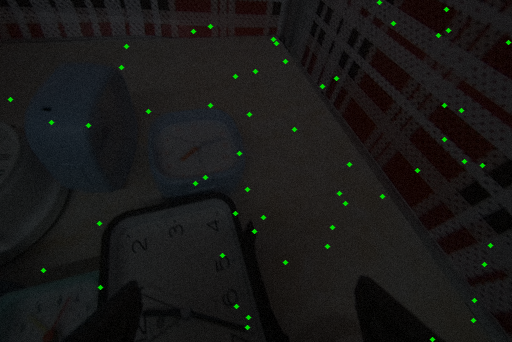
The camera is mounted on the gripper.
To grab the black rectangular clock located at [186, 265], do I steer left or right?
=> left
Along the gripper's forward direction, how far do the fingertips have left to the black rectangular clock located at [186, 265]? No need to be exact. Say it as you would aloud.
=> two inches
